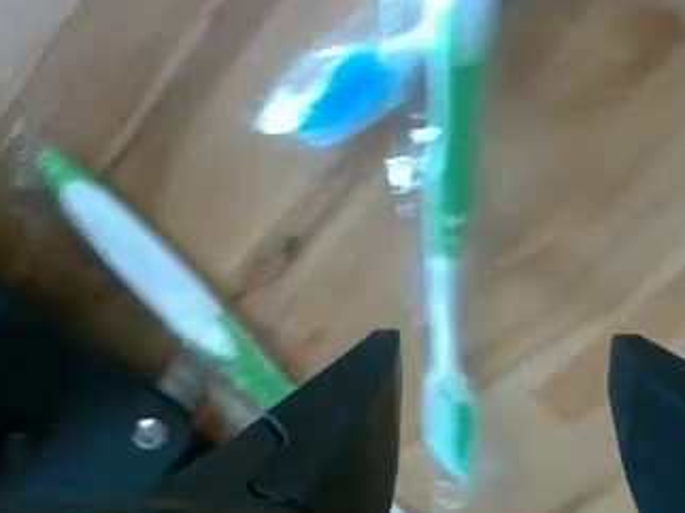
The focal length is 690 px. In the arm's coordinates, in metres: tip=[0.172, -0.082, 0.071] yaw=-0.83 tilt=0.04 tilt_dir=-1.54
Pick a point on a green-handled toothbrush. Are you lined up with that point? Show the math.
Green-handled toothbrush: at (443, 181)
Where the gripper would land: (471, 228)
Offset right in the image ≈ -0.007 m
Offset up in the image ≈ 0.013 m
Image right, in the arm's axes = (cos(yaw), sin(yaw)) = (cos(-0.83), sin(-0.83)) = (0.675, -0.738)
Image up, in the arm's axes = (-sin(yaw), cos(yaw)) = (0.738, 0.675)
Move = offset right × image right + offset up × image up = -0.007 × (0.675, -0.738) + 0.013 × (0.738, 0.675) = (0.005, 0.014) m
Goal = tip + move = (0.172, -0.082) + (0.005, 0.014) = (0.177, -0.068) m
Length of the move = √(0.005² + 0.014²) = 0.015 m
Lined up (within 0.02 m)? 0.015 < 0.02, so yes
